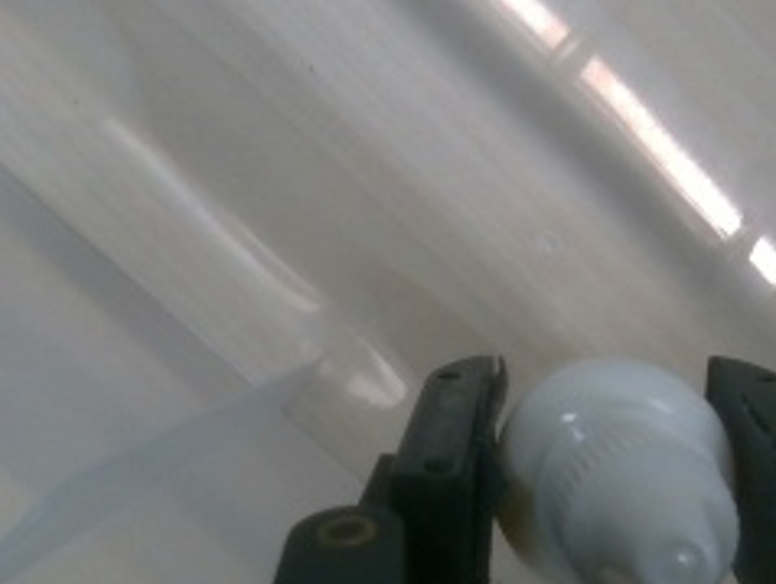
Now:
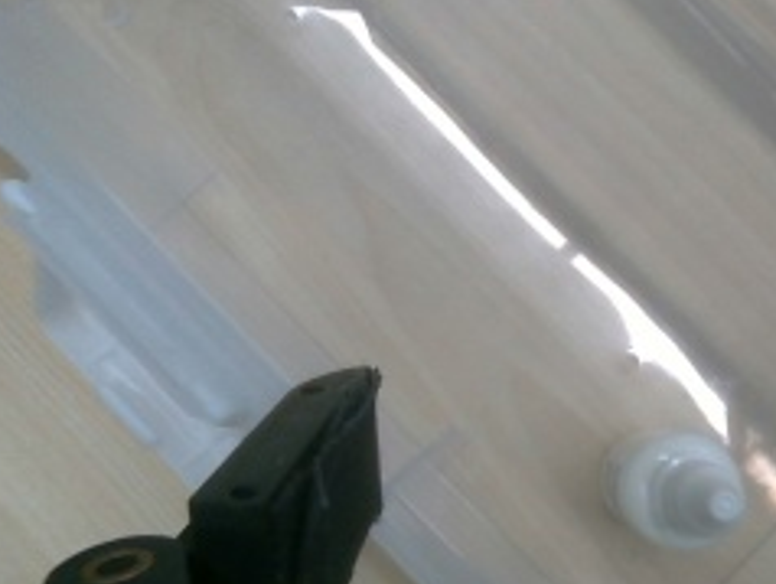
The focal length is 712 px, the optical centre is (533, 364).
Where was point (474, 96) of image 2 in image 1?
out of view
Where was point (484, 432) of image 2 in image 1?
[345, 353]
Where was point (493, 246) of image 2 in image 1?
[333, 72]
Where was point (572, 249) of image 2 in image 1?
[454, 70]
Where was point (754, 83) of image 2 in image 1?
out of view
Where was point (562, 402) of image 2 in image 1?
[452, 308]
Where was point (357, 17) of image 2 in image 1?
out of view
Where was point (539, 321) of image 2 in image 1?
[411, 188]
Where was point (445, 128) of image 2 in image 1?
out of view
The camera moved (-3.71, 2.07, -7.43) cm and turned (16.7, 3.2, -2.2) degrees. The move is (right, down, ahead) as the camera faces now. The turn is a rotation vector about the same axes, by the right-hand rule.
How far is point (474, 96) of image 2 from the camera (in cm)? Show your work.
In image 1: out of view, so can't triangulate
Estimated depth ≈ 24.0 cm
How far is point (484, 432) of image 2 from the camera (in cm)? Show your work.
In image 1: (345, 353)
Lens distortion: small
With the camera's turn undone = (345, 353) rotated by (-16.7, -3.2, 2.2) degrees = (290, 559)
Shift in x = 290 - 484 = -194 px
Pixels from centre = 290 - 533 = -243 px
Depth = (focal length * move right - pixels from centre * move ahead) / shift = (712 * (-3.71) - (-243) * (-7.43)) / (-194) = (-2641.52 - 1805.49) / (-194) = -4447.01 / (-194) = 22.9 cm
